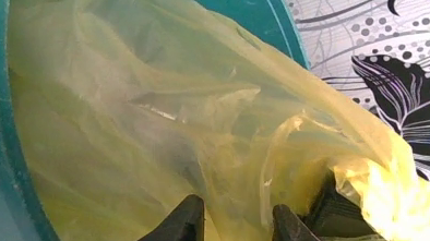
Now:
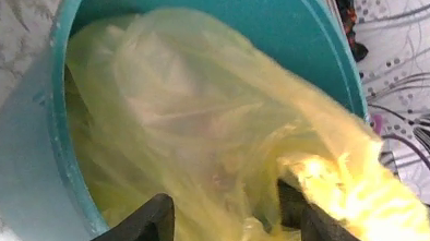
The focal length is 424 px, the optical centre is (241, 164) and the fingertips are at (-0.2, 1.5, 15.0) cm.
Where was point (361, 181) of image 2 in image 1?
[410, 190]
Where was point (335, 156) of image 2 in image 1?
[385, 161]
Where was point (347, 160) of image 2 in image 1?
[397, 167]
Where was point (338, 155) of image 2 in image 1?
[388, 160]
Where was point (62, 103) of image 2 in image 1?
[5, 83]
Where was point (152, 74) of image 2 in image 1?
[122, 43]
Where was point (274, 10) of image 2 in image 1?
out of view
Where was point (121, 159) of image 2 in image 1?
[72, 162]
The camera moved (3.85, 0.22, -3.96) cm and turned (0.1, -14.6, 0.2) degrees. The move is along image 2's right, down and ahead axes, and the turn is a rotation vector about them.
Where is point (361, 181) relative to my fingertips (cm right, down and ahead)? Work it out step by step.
Same point in image 1: (410, 190)
Lens distortion: small
With the camera's turn undone = (410, 190) rotated by (-0.1, 14.6, -0.2) degrees = (553, 194)
Parallax in x = 553 - 361 = 192 px
Pixels from centre = 553 - 241 = 312 px
Depth = (focal length · move right - pixels from centre · move ahead) / parallax = (424 · 3.85 - 312 · (-3.96)) / 192 = (1632.4 - (-1235.52)) / 192 = 2867.92 / 192 = 14.9 cm
Right of the camera = (x - centre x) · depth / focal length = (361 - 241) · 14.9 / 424 = 4.2 cm
Down from the camera = (y - centre y) · depth / focal length = (181 - 164) · 14.9 / 424 = 0.6 cm
From the fingertips = (right, down, depth) - fingertips = (4.2, 0.6, 14.9) - (-0.2, 1.5, 15.0) = (4.4, -0.9, -0.1) cm
Is that point where the fingertips would close? maybe
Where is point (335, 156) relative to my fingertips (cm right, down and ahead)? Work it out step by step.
Same point in image 1: (385, 161)
Lens distortion: small
With the camera's turn undone = (385, 161) rotated by (-0.1, 14.6, -0.2) degrees = (520, 161)
Parallax in x = 520 - 335 = 185 px
Pixels from centre = 520 - 241 = 279 px
Depth = (focal length · move right - pixels from centre · move ahead) / parallax = (424 · 3.85 - 279 · (-3.96)) / 185 = (1632.4 - (-1104.84)) / 185 = 2737.24 / 185 = 14.8 cm
Right of the camera = (x - centre x) · depth / focal length = (335 - 241) · 14.8 / 424 = 3.3 cm
Down from the camera = (y - centre y) · depth / focal length = (156 - 164) · 14.8 / 424 = -0.3 cm
From the fingertips = (right, down, depth) - fingertips = (3.3, -0.3, 14.8) - (-0.2, 1.5, 15.0) = (3.5, -1.8, -0.2) cm
Is that point where the fingertips would close? maybe
